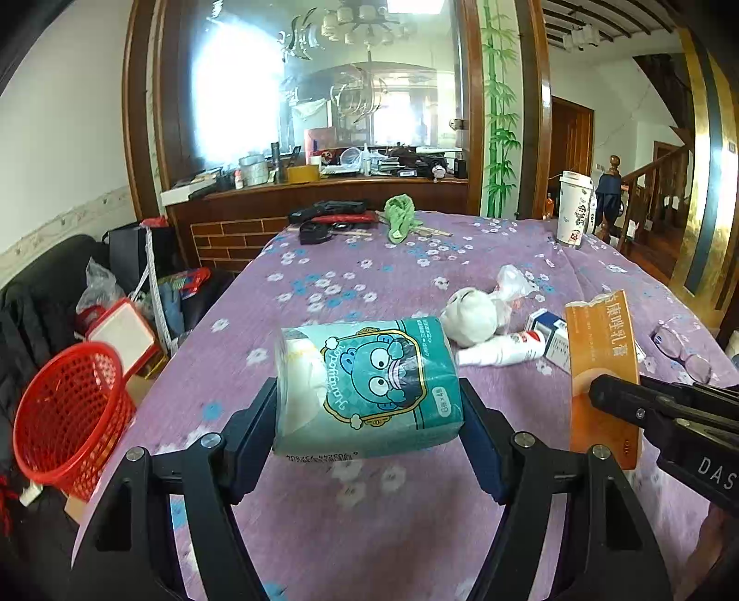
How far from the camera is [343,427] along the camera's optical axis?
9.7cm

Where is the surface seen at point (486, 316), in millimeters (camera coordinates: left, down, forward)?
(-113, 8, 255)

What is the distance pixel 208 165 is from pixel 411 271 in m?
1.16

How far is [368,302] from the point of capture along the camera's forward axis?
0.37 m

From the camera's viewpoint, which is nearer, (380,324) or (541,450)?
(541,450)

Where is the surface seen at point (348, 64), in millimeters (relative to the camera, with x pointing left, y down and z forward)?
(71, -885, 753)

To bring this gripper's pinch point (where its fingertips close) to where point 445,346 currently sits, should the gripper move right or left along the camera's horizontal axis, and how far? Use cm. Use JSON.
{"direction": "right", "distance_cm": 3.3}

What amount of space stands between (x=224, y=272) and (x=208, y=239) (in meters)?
0.17

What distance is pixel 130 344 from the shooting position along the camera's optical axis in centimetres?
58.4

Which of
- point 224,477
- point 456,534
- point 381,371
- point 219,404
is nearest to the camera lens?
point 224,477

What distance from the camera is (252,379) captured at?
0.839ft

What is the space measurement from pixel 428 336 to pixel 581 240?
743 mm

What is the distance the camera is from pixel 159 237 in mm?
894

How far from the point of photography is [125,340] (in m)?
0.59

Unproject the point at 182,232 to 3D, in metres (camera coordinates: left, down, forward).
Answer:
(0.819, -0.333, 1.029)

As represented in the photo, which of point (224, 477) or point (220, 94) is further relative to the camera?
point (220, 94)

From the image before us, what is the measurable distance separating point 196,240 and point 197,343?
3.150 ft

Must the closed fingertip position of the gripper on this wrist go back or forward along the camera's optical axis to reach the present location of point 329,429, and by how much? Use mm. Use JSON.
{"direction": "back", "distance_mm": 35}

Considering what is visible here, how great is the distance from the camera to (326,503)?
15.7 cm

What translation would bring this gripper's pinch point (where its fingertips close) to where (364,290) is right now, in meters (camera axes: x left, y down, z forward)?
(0.004, -0.059, 0.268)

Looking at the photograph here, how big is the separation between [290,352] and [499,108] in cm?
112.3

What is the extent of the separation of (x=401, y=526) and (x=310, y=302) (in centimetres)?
29.2

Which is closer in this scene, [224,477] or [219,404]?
[224,477]

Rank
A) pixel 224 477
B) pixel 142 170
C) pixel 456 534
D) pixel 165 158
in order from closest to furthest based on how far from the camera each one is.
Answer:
pixel 224 477, pixel 456 534, pixel 165 158, pixel 142 170

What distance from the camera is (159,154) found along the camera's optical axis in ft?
2.75

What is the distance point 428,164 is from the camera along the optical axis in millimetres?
802

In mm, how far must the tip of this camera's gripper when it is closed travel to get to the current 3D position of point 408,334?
31
